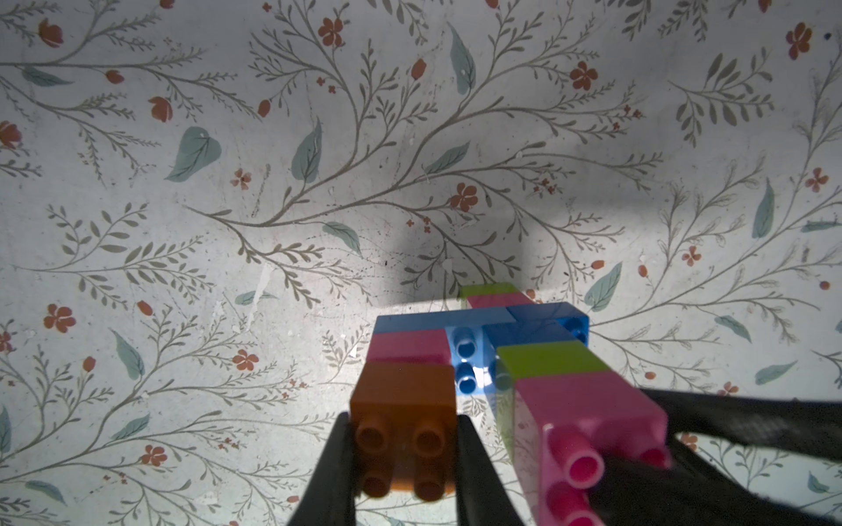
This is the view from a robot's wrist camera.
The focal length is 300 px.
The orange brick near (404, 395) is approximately 2.9 cm in width.
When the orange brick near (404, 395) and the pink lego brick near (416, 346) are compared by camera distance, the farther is the pink lego brick.
